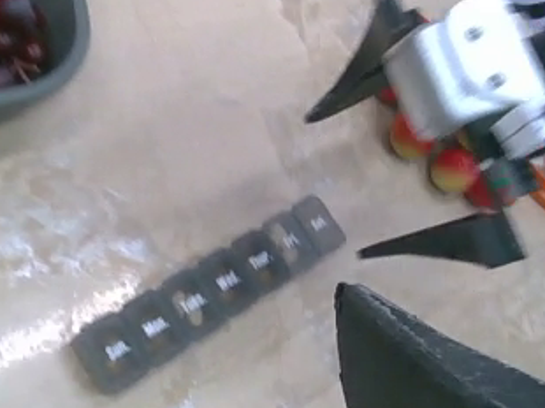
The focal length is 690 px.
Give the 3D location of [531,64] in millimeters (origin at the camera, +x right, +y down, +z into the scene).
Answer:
(95, -52, 268)

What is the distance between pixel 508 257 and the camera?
323mm

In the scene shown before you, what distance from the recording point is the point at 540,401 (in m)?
0.090

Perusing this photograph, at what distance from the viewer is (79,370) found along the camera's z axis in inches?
14.58

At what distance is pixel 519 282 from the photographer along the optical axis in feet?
1.898

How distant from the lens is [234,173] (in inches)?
18.90

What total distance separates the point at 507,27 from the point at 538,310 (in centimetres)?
36.7

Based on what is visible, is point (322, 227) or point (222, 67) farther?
point (222, 67)

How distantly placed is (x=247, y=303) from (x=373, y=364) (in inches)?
11.54

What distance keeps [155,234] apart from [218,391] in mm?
102

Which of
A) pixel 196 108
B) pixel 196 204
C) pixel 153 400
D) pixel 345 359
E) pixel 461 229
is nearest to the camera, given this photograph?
pixel 345 359

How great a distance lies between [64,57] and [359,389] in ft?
1.023

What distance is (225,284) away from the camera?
1.357 ft

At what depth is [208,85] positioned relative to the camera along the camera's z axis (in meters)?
0.502

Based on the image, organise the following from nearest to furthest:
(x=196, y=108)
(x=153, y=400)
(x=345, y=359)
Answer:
1. (x=345, y=359)
2. (x=153, y=400)
3. (x=196, y=108)

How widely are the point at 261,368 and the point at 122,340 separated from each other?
0.098 m

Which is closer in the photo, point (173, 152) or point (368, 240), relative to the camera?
point (173, 152)

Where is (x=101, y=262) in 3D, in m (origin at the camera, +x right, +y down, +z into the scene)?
(-0.103, 0.035, 0.402)

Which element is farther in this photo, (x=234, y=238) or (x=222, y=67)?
(x=222, y=67)

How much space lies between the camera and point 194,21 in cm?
52.1

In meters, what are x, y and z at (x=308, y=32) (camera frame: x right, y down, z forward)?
(0.029, -0.144, 0.580)

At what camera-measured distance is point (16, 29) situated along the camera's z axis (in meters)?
0.374

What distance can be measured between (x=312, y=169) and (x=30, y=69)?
22.0 cm
